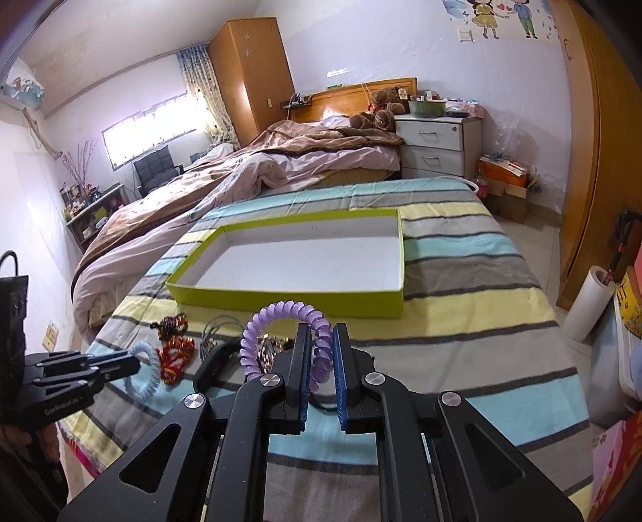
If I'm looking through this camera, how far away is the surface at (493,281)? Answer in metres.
0.206
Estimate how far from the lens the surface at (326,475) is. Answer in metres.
0.113
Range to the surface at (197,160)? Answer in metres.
2.432
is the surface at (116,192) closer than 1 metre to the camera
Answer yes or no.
No
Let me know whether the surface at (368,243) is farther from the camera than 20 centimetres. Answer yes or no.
Yes
